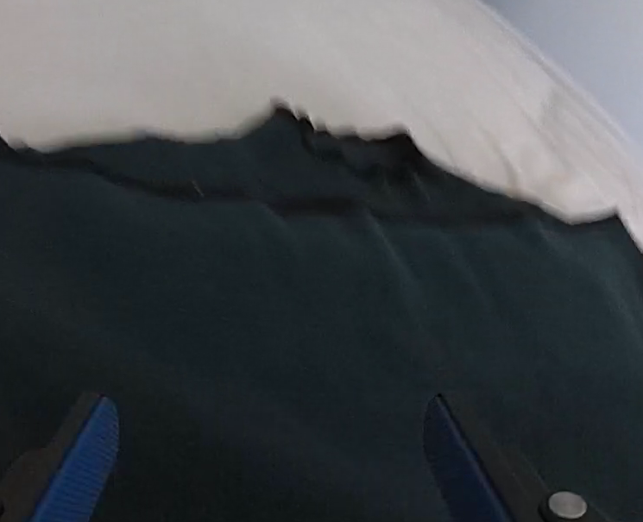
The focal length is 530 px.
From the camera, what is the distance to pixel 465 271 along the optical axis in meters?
0.27

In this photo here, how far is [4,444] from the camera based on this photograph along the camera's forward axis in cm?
12.3

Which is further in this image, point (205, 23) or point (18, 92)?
point (205, 23)

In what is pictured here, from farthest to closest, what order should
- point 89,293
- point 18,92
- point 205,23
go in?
point 205,23
point 18,92
point 89,293

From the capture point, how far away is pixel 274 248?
0.22 meters

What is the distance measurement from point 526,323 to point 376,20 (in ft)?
1.50

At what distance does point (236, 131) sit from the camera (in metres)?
0.30

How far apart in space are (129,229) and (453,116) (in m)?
0.35

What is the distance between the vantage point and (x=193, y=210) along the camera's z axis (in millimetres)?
215

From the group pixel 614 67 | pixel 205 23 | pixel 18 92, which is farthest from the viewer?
pixel 614 67

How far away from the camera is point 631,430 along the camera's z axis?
0.24 metres

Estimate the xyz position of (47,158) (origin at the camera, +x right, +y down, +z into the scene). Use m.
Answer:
(-0.118, -0.045, 0.205)

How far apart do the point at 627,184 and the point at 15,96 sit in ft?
1.98

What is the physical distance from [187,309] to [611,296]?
10.52 inches

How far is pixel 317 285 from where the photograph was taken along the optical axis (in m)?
0.21

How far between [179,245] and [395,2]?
648 mm

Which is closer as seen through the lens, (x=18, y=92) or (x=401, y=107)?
(x=18, y=92)

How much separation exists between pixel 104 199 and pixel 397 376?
0.442 feet

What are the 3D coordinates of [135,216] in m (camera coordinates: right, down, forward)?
(-0.073, -0.017, 0.198)

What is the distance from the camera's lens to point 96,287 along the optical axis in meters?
0.17

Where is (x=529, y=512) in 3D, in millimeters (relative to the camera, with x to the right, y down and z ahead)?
(34, 40, 74)

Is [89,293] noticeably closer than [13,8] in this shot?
Yes

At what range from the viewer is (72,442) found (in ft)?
0.29
